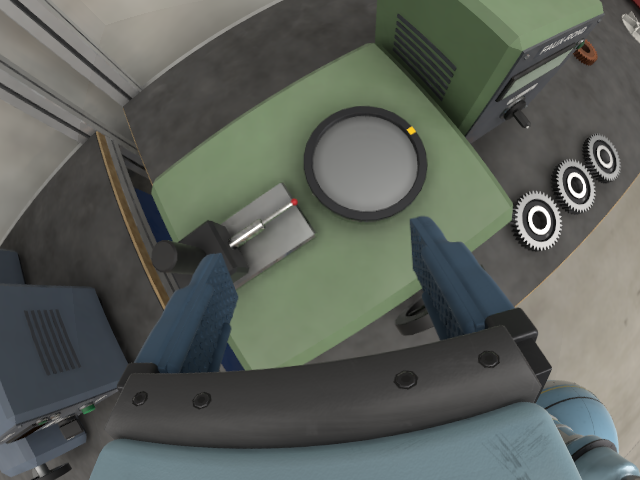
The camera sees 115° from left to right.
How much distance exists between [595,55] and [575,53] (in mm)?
51

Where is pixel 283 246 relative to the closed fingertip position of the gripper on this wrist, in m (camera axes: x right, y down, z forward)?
(-0.031, -0.004, 0.118)

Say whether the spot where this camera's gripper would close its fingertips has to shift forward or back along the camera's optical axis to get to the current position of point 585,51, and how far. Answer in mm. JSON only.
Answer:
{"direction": "forward", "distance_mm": 247}

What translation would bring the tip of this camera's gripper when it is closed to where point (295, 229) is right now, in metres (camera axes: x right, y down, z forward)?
(-0.020, -0.019, 0.119)

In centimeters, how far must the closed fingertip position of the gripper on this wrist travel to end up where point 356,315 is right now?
13.1

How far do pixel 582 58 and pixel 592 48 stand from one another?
0.052 metres

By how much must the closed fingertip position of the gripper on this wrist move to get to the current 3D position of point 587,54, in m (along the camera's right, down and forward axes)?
(0.520, -0.370, 0.231)

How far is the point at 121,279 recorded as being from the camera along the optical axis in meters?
0.436

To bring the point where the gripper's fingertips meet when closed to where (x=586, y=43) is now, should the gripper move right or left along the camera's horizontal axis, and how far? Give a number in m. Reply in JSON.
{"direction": "right", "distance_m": 0.534}

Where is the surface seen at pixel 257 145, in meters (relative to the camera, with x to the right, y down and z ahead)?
(-0.061, -0.092, 0.298)

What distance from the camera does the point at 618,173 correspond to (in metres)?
0.354

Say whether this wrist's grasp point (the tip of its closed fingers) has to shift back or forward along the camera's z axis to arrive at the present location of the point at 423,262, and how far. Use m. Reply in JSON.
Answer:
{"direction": "back", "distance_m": 0.024}

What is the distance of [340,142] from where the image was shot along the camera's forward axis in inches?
10.76

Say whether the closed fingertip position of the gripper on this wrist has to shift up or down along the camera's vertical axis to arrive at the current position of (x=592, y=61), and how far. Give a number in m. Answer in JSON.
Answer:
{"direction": "up", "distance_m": 0.356}

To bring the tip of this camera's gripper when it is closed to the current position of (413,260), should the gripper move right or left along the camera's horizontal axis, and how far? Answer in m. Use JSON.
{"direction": "right", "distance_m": 0.045}

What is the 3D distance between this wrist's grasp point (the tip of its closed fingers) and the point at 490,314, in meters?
0.090

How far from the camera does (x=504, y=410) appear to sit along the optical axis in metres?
0.044

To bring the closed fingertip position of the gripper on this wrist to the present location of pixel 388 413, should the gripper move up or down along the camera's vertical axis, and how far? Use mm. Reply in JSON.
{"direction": "down", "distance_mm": 21}

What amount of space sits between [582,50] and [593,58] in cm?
2.9

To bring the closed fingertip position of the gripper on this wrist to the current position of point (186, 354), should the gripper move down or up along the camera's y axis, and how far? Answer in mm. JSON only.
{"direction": "down", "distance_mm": 28}
